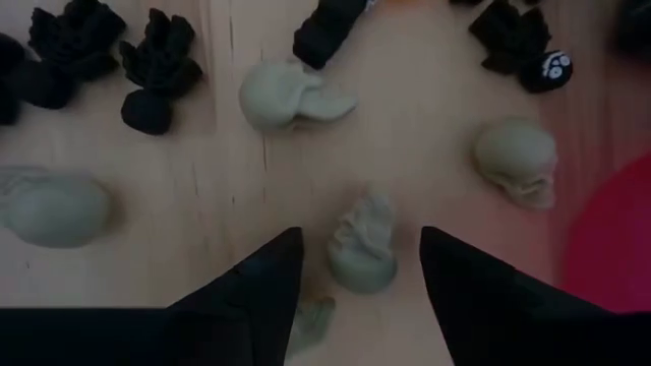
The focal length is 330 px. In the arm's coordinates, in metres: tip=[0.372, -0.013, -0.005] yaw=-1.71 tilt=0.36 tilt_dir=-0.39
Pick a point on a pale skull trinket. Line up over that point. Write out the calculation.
Pale skull trinket: at (363, 247)
Where the gripper would land: (360, 241)
Offset right in the image ~ -0.001 m
Offset up in the image ~ 0.000 m
Image right, in the arm's axes = (cos(yaw), sin(yaw)) = (cos(-1.71), sin(-1.71)) = (-0.139, -0.990)
Image up, in the arm's axes = (-sin(yaw), cos(yaw)) = (0.990, -0.139)
Move = offset right * image right + offset up * image up = -0.001 * (-0.139, -0.990) + 0.000 * (0.990, -0.139) = (0.000, 0.001) m
New position = tip + move = (0.372, -0.013) + (0.000, 0.001) = (0.372, -0.012) m
Length of the move = sqrt(0.000**2 + 0.001**2) = 0.001 m
Lined up to begin with (within 0.02 m)? 0.001 < 0.02, so yes
